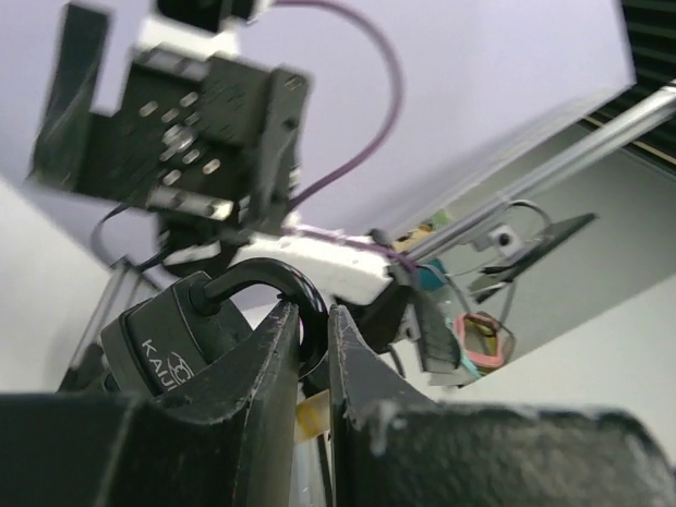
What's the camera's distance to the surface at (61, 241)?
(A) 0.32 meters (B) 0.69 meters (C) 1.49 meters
(B) 0.69 meters

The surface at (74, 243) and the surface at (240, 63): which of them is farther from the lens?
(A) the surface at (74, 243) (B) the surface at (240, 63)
(A) the surface at (74, 243)

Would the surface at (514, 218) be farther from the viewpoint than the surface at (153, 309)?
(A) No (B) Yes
(B) Yes

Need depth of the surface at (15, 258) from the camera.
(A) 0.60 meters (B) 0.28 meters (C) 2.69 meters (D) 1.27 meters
(A) 0.60 meters

